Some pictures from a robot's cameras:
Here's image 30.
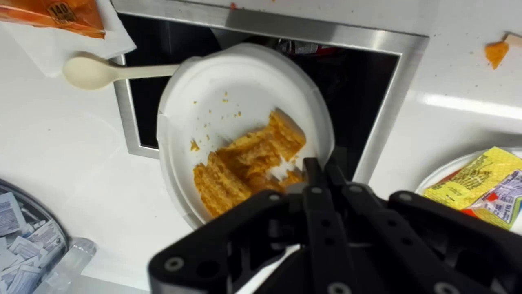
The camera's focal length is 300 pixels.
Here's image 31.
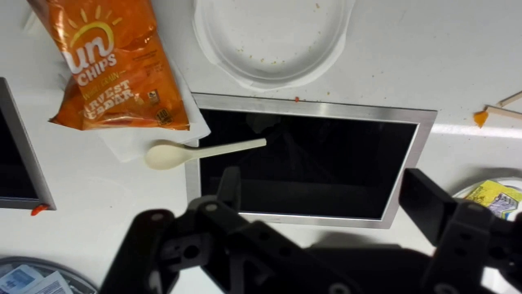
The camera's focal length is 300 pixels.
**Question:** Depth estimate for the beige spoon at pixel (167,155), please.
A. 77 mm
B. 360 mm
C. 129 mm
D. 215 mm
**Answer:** B. 360 mm

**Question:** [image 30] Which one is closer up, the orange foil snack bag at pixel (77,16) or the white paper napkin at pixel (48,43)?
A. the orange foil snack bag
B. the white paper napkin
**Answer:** A. the orange foil snack bag

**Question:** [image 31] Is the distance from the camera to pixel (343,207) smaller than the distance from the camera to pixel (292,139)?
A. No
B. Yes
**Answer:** A. No

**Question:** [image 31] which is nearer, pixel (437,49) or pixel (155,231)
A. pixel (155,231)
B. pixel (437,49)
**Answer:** A. pixel (155,231)

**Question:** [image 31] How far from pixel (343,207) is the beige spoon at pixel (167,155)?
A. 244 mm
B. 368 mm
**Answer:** A. 244 mm

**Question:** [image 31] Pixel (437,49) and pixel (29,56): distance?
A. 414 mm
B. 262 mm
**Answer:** A. 414 mm

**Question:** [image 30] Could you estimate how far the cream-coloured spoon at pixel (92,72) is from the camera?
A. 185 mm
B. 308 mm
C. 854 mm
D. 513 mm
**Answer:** B. 308 mm

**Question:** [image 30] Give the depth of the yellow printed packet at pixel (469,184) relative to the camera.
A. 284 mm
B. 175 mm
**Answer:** A. 284 mm

